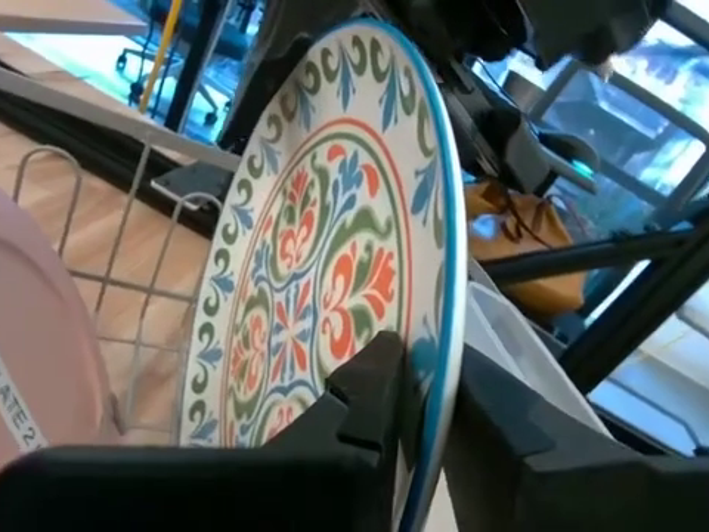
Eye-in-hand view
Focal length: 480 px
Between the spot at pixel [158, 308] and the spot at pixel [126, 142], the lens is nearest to the spot at pixel [158, 308].
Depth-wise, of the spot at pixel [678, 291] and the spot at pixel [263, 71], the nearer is the spot at pixel [263, 71].
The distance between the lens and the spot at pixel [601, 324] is 459 mm.
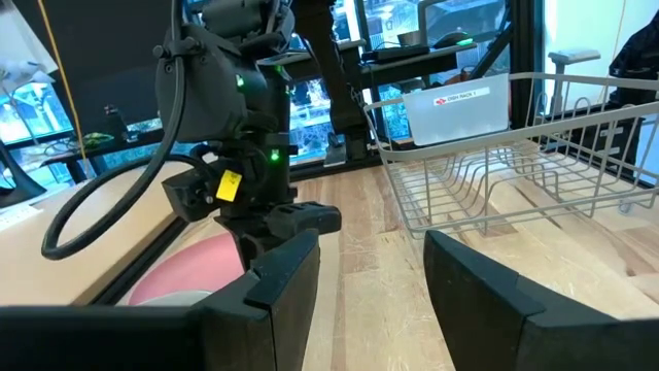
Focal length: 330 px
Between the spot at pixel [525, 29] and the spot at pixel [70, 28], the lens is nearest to the spot at pixel [525, 29].
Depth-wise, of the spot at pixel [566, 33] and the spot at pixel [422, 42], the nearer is the spot at pixel [422, 42].
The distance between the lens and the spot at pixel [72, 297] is 527 mm.
